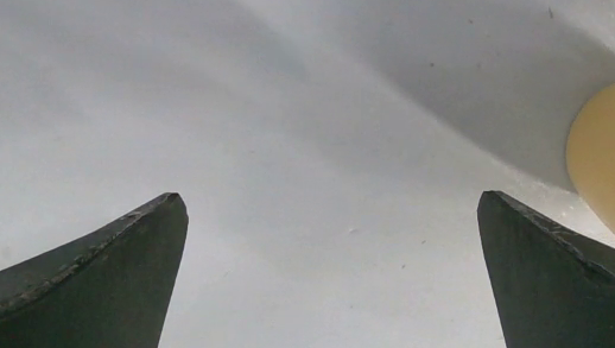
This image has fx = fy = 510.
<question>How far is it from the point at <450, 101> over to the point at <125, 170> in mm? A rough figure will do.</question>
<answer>126</answer>
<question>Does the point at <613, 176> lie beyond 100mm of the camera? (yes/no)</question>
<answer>yes</answer>
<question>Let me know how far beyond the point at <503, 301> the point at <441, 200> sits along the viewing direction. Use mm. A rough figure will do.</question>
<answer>85</answer>
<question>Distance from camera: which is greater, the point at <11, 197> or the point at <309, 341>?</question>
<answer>point at <309, 341></answer>
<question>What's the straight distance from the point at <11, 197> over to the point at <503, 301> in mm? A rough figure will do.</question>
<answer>165</answer>
